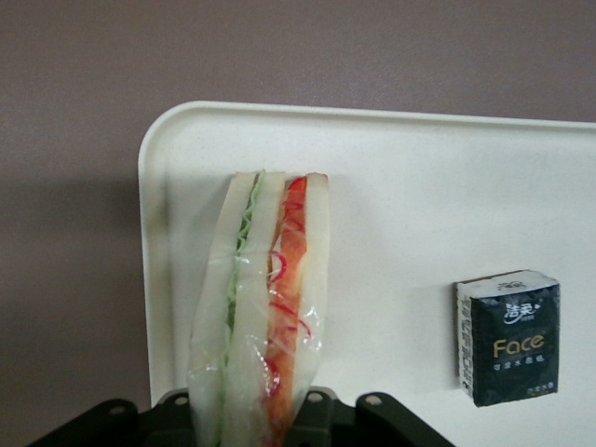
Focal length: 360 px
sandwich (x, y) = <266, 289>
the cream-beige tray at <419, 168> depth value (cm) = 21.3
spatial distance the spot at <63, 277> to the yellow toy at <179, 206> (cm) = No yellow toy in this image.
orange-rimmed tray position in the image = No orange-rimmed tray in view.
